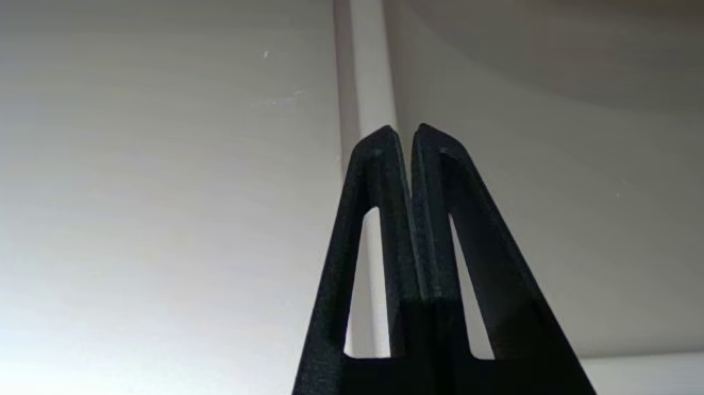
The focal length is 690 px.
what is distance of the counter at (110, 161) to the camera
Roughly 33.5 cm.
depth of point (207, 260)
Roughly 30.8 cm.
Work out how far the counter at (110, 161) is from point (207, 260).
It comes to 7.6 cm.
Where along the depth axis is point (200, 346), counting from the camera?
Estimated at 28.3 cm.
How far does point (251, 230) lie from the point of view of this shot?
The camera is 31.8 cm from point (251, 230).
Point (176, 217) — depth?
Depth: 31.9 cm.
How far back from the lens is point (157, 210)?
Maybe 32.1 cm.
How far is point (664, 129) from where the picture was taken?
43.4 cm.
